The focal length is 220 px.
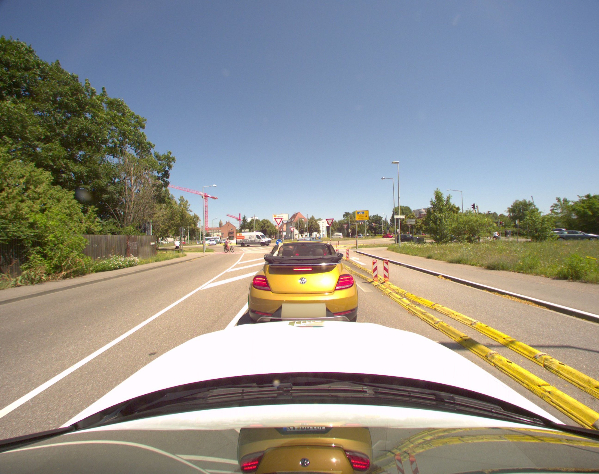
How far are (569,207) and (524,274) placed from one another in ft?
197

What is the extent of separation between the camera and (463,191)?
44799 mm

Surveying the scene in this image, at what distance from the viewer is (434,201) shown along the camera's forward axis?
2382cm

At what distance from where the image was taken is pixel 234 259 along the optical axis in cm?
1721

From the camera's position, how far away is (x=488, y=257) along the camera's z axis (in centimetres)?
879

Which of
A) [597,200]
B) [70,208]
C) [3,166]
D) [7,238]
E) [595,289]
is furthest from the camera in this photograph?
[597,200]

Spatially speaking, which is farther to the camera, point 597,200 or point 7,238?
point 597,200

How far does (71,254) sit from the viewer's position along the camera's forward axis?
10.5 m

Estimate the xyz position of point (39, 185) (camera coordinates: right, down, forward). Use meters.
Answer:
(-13.96, -2.62, 11.84)

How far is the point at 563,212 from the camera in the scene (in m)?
46.6

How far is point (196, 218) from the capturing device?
3651cm

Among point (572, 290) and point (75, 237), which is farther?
point (75, 237)

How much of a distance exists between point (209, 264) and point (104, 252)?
19.1ft

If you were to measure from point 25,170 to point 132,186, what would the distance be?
656 centimetres

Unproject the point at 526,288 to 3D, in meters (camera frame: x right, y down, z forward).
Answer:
(5.64, 1.33, 5.67)

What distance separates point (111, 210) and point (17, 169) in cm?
540

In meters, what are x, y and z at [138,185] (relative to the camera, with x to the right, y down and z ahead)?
(-12.55, -3.77, 16.99)

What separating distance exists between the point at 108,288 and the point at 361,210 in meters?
22.8

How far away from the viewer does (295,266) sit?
3.51 m

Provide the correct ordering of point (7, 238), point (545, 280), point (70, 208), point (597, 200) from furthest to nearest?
1. point (597, 200)
2. point (70, 208)
3. point (7, 238)
4. point (545, 280)

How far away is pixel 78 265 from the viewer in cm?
1037

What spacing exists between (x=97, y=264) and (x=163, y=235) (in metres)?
31.0

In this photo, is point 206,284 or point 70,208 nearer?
point 206,284
